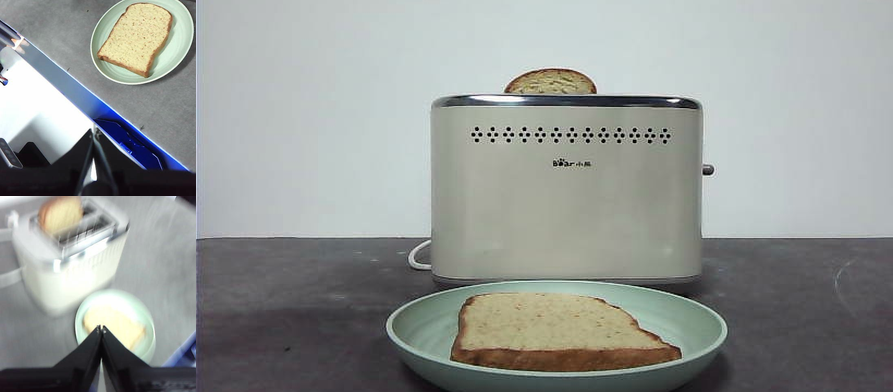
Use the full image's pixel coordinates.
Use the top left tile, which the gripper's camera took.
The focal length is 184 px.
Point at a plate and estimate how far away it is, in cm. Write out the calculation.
Location: (183, 45)
Edge pixels: (90, 42), (191, 42)
Size in the image = 191 − 90 = 101 px
Real size ≈ 19.9 cm
Distance from the camera = focal length × real size ÷ size in the image = 184 × 19.9 ÷ 101 = 36.3 cm
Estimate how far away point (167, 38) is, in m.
0.353
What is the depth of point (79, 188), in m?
0.075
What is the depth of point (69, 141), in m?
0.381
